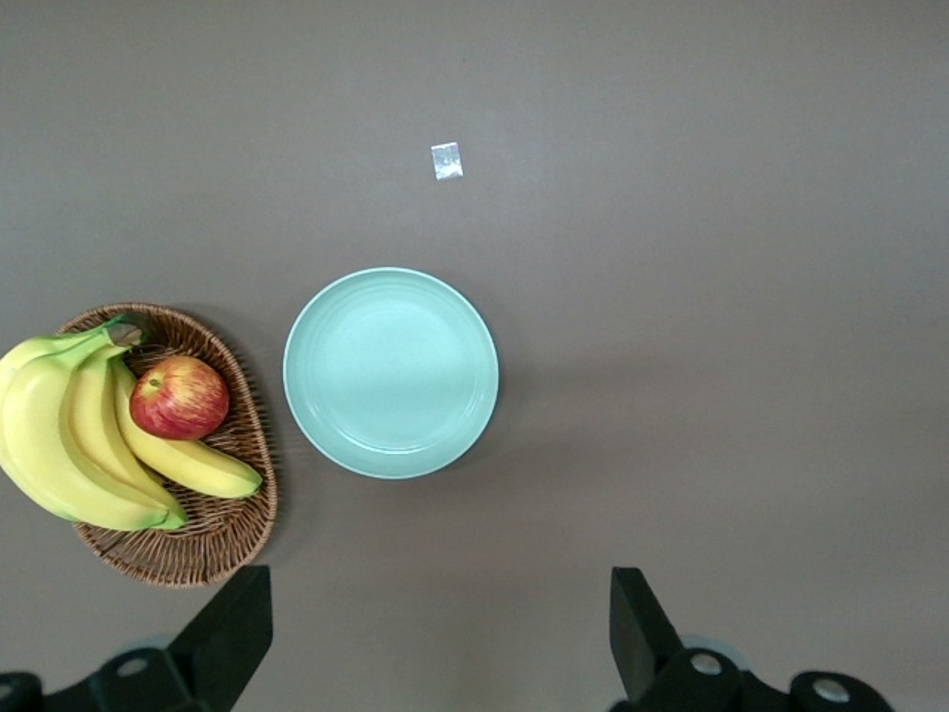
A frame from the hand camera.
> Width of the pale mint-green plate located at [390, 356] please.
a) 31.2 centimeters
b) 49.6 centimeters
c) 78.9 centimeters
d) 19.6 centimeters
d)
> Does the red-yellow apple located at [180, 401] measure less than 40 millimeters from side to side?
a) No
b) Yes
a)
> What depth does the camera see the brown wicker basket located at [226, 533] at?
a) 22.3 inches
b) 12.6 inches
a)
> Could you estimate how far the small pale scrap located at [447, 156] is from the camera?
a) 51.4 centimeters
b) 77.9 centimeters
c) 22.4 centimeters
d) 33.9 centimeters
a)
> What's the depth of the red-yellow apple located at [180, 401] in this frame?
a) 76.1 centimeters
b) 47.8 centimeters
b)
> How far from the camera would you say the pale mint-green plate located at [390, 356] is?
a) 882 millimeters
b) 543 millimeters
b)
